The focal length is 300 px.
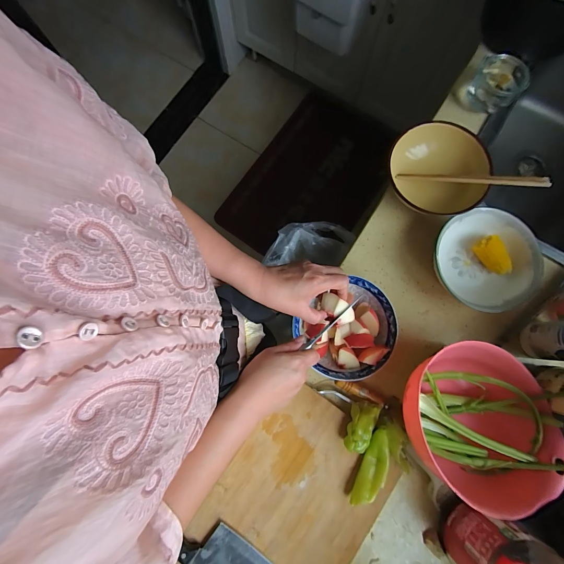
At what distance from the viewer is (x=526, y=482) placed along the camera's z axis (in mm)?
400

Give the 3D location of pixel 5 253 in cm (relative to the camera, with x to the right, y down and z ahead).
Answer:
(-13.9, -1.5, 14.9)

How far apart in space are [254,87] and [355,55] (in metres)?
0.554

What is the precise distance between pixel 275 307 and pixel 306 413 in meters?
0.217

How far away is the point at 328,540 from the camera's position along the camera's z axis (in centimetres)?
45.6

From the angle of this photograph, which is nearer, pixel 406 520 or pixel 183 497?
pixel 183 497

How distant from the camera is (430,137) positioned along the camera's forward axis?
21.17 inches

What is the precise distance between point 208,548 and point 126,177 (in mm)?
541

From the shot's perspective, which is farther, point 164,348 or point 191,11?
point 191,11

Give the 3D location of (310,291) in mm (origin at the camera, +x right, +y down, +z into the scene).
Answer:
(38, 12, 388)

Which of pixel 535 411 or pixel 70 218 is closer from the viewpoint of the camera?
pixel 70 218

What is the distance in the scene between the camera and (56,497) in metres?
0.145

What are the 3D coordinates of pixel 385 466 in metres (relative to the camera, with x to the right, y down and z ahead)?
(0.156, 0.279, 0.448)

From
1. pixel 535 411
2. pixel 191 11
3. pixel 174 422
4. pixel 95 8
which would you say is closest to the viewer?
pixel 174 422

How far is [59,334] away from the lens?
152 millimetres

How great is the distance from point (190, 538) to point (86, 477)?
42.9cm

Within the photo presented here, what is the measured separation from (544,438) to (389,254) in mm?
354

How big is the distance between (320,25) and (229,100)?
2.135 ft

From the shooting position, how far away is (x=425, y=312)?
54.5cm

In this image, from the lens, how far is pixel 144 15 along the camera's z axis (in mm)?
1587

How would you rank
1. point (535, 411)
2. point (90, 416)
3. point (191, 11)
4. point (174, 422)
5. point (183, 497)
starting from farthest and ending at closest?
point (191, 11)
point (535, 411)
point (183, 497)
point (174, 422)
point (90, 416)

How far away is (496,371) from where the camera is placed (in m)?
0.463

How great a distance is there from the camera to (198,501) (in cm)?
30.5
